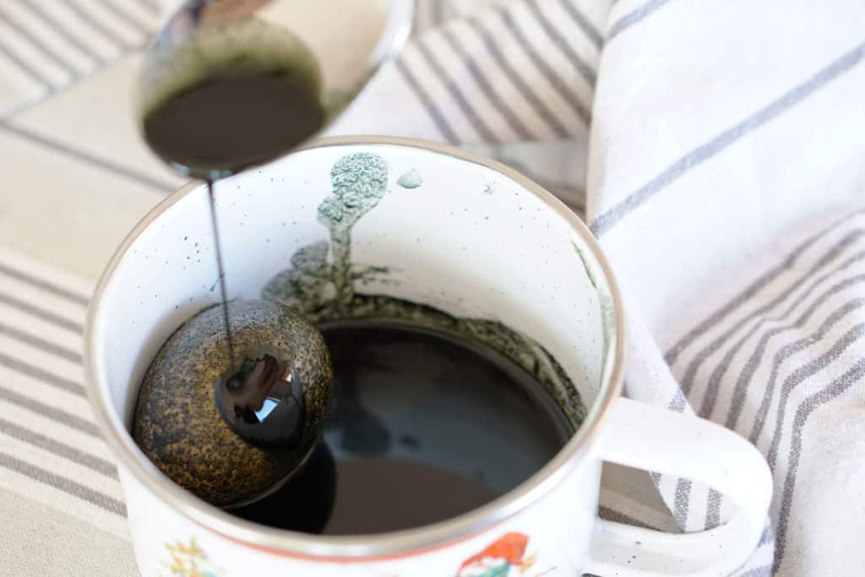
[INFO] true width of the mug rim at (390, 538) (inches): 3.2
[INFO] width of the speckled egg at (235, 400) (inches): 1.3
